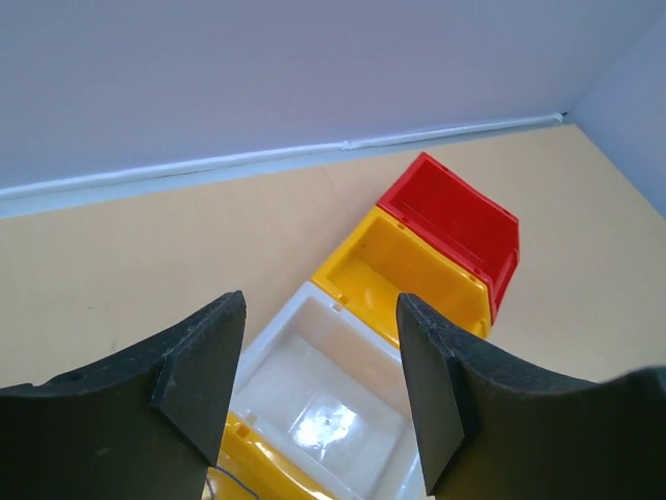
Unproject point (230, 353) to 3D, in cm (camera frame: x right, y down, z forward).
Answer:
(-3.5, 3.2, 13.3)

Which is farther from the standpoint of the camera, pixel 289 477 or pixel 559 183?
pixel 559 183

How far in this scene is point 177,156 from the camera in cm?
45.6

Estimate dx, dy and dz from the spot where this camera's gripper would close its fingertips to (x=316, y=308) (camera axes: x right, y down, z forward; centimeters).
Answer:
(-1.0, 2.9, 19.7)

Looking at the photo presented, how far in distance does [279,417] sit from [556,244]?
47.3cm

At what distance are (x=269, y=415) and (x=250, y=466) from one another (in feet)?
0.222

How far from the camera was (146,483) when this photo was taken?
78mm

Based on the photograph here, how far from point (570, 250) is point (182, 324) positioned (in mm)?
626

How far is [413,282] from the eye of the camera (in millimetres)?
444

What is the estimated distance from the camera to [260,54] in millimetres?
396

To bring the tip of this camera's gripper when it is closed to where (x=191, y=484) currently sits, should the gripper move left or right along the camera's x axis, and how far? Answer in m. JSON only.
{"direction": "left", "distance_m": 0.030}

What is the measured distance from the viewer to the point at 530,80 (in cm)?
66.5

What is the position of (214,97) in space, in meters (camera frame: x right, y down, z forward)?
(-0.124, -0.161, 0.413)

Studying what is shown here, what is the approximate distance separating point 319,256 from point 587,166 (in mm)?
583

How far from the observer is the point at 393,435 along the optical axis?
0.375 metres

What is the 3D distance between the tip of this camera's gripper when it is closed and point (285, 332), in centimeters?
21.6

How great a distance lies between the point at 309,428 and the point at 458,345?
11.67 inches

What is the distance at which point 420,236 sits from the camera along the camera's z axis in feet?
1.349

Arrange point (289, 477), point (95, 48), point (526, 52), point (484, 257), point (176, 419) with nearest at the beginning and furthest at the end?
point (176, 419)
point (289, 477)
point (95, 48)
point (484, 257)
point (526, 52)

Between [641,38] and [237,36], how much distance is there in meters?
0.741

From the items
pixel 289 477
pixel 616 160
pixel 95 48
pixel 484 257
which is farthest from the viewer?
pixel 616 160

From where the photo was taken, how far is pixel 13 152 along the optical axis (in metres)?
0.363

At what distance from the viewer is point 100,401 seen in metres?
0.062

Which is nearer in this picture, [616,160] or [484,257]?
[484,257]

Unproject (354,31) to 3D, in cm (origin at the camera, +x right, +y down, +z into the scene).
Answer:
(1.9, -23.4, 42.2)

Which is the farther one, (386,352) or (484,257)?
(484,257)

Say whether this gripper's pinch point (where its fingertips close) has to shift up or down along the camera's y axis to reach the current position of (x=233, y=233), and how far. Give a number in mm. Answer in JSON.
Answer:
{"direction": "up", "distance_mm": 40}
